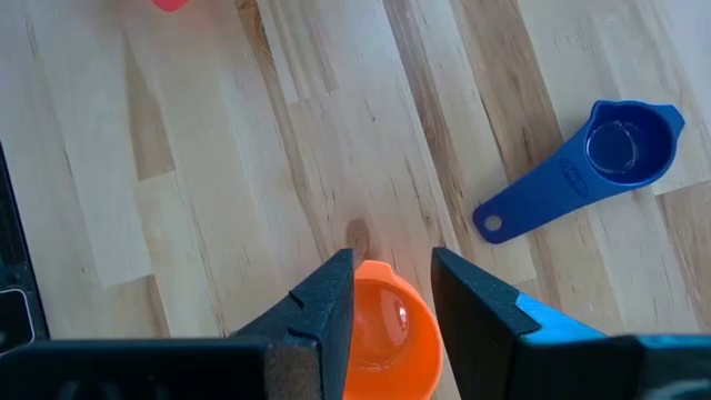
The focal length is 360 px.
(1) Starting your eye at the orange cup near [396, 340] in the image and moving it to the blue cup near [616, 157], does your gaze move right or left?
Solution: right
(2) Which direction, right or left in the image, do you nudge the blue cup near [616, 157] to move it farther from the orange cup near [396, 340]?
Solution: right
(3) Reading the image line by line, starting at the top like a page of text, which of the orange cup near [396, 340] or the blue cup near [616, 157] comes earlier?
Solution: the blue cup
